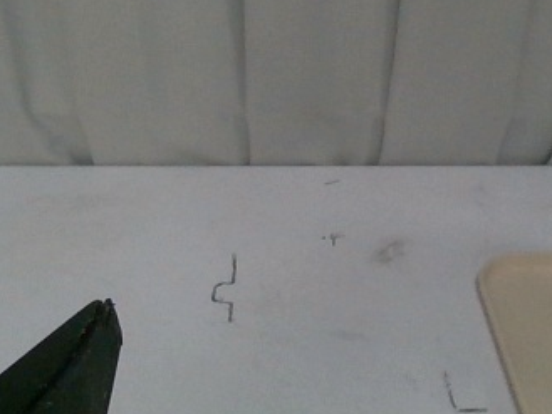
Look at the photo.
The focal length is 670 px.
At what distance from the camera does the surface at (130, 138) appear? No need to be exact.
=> Around 607 mm.
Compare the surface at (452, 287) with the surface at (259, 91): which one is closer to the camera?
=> Closer: the surface at (452, 287)
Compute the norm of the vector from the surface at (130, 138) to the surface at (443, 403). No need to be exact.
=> Somewhere around 357 mm.
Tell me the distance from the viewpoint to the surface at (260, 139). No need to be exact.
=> Depth: 603 mm.
